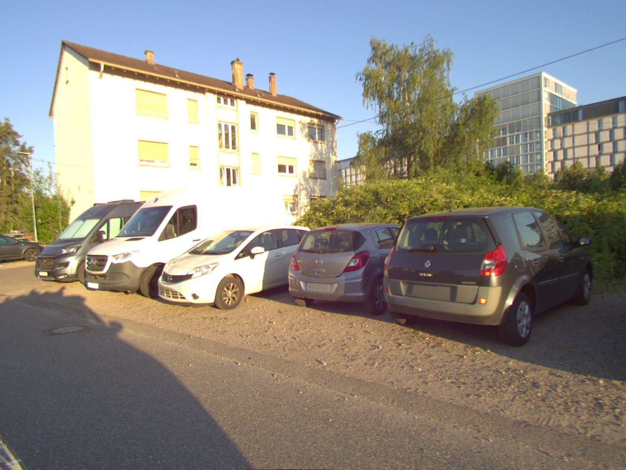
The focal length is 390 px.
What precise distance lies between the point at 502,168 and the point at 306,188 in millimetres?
13219

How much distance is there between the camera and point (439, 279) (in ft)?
15.6

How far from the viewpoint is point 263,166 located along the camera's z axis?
2704 cm

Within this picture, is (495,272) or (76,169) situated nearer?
(495,272)

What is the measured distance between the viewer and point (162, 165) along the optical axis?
22163mm

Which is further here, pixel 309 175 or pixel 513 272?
pixel 309 175

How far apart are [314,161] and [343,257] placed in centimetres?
2494

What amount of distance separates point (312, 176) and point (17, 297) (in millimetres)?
22680

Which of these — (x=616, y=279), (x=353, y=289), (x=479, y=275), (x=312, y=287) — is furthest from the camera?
(x=616, y=279)

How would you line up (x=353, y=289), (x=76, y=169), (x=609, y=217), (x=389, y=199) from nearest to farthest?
(x=353, y=289), (x=609, y=217), (x=389, y=199), (x=76, y=169)

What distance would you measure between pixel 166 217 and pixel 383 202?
22.3 ft

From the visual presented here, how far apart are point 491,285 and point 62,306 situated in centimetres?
866

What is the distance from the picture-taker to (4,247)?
61.5 ft

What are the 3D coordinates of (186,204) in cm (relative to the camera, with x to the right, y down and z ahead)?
(-308, -72, 936)

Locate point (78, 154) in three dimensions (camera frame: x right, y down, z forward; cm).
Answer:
(-1346, -450, 2167)

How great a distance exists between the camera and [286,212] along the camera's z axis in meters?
12.4

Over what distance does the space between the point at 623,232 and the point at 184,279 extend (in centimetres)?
868

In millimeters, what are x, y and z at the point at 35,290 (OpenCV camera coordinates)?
(-8012, 1569, 10826)

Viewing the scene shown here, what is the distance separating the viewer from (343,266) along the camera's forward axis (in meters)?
6.25

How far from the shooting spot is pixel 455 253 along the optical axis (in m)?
4.71

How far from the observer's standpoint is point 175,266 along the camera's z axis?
286 inches

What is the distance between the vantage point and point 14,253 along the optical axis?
19117 mm

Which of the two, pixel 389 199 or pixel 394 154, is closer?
pixel 389 199
